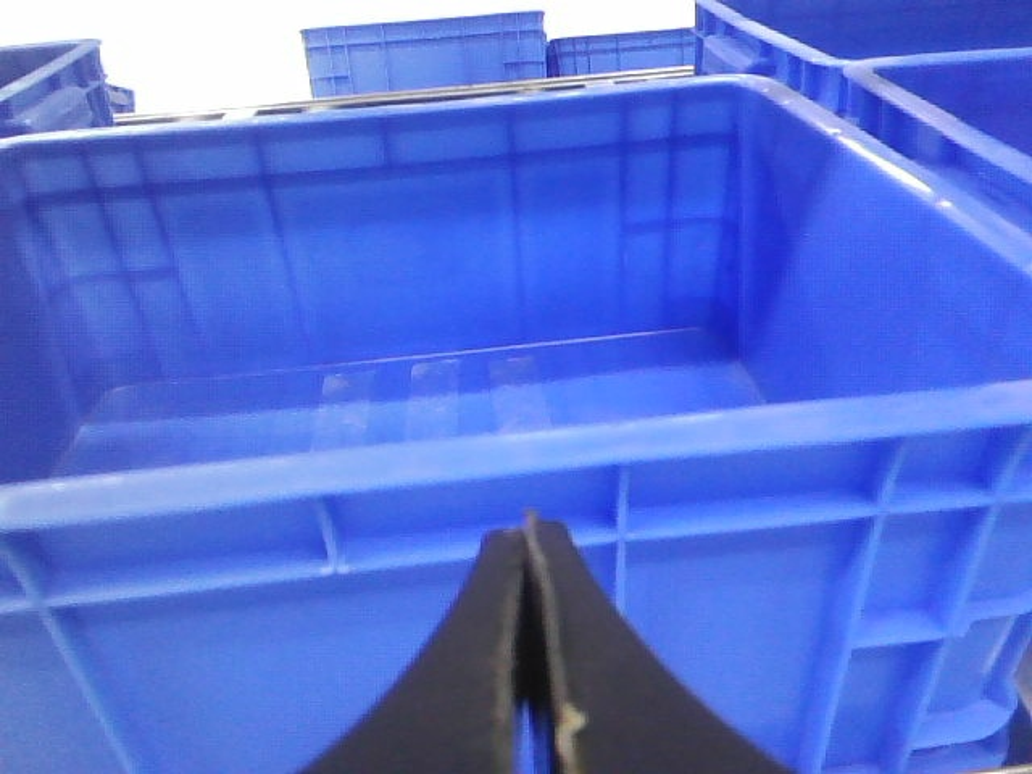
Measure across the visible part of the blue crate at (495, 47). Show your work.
Physical size ~ 41.5 cm
Edge pixels: (309, 63), (545, 44)
Apparent size = sqrt((545 - 309)**2 + (63 - 44)**2) = 237 px
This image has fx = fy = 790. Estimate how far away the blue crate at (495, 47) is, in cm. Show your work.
Depth = focal length * physical size / apparent size = 790 * 41.5 / 237 = 138.3 cm
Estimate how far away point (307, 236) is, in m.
0.462
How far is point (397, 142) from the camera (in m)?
0.438
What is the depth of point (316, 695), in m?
0.217
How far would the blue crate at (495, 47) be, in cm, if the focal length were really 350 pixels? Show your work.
Depth = focal length * physical size / apparent size = 350 * 41.5 / 237 = 61.3 cm
